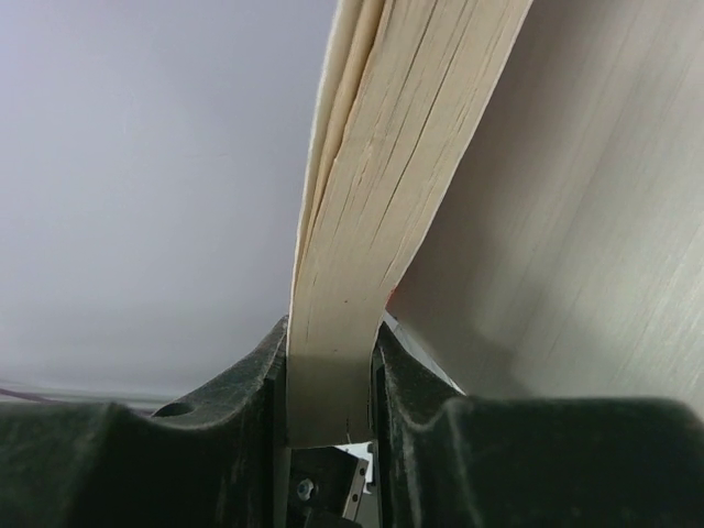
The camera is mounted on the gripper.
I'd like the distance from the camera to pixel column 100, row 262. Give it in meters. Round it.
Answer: 0.60
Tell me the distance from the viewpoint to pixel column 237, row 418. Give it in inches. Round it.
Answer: 3
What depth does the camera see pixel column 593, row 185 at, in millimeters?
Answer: 111
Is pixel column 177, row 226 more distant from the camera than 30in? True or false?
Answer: False
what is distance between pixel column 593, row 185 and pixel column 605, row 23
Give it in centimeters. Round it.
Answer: 4
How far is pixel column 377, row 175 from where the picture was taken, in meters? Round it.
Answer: 0.09
